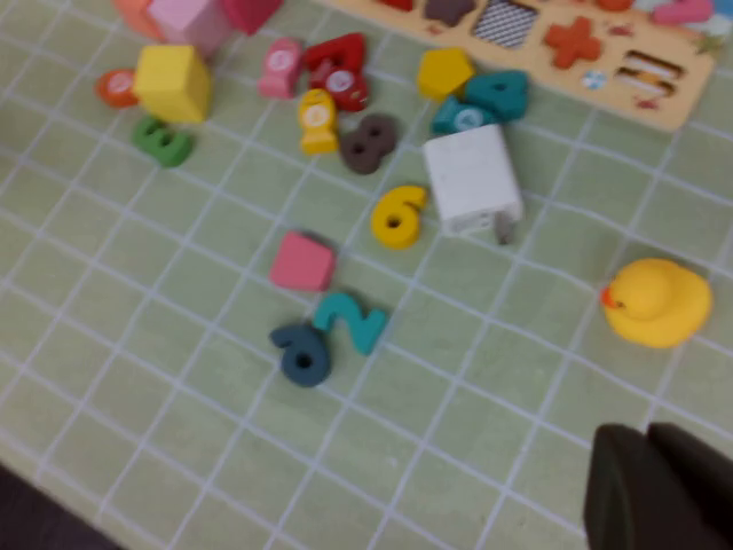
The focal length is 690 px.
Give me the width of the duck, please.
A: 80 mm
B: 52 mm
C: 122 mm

B

